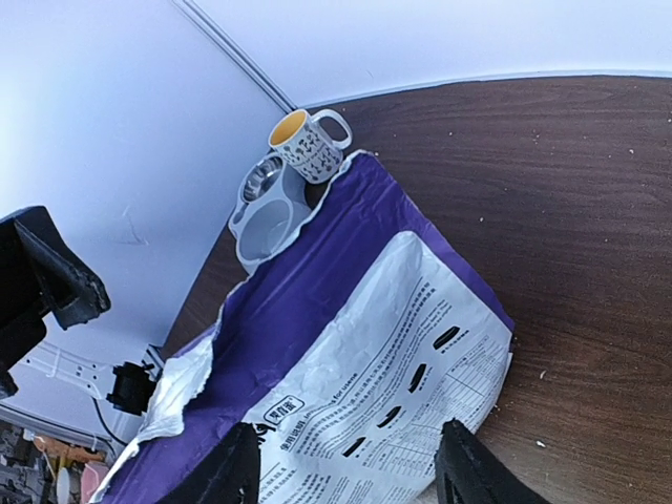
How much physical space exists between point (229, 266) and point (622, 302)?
668mm

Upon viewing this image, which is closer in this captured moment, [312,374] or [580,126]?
[312,374]

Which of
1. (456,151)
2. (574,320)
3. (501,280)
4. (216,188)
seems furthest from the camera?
(216,188)

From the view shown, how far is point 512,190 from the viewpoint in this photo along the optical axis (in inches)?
16.38

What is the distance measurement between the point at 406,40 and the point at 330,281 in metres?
0.623

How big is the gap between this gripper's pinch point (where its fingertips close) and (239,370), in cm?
4.8

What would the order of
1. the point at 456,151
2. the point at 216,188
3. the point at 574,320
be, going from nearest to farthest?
the point at 574,320, the point at 456,151, the point at 216,188

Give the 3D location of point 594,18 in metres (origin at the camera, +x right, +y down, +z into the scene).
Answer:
(0.374, -0.340, 0.353)

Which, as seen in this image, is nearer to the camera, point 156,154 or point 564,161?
point 564,161

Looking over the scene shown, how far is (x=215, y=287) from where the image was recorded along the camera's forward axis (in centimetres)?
70.1

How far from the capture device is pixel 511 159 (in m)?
0.439

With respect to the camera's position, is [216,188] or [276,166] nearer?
[276,166]

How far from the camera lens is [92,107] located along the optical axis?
0.586 meters

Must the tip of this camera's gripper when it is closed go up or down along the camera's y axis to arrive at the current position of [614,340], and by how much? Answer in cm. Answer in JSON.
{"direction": "down", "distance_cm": 3.3}

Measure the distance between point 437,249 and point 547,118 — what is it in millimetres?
419

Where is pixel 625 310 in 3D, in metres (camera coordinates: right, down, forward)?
(0.280, 0.060, 0.270)

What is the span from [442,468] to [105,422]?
902mm

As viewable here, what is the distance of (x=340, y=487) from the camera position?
0.559 ft

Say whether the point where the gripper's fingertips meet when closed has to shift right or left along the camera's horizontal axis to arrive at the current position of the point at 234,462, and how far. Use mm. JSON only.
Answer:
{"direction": "left", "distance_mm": 28}

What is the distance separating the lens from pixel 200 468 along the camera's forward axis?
0.065m

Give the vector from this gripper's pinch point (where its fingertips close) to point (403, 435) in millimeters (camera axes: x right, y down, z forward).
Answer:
(35, 56, 98)

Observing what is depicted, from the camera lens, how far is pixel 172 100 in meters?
0.719

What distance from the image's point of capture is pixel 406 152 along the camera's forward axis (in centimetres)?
56.8

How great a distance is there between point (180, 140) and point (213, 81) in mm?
178

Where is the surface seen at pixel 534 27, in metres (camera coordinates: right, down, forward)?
(0.305, -0.349, 0.428)

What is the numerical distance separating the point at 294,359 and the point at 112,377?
55.1 centimetres

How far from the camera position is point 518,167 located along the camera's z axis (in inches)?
16.81
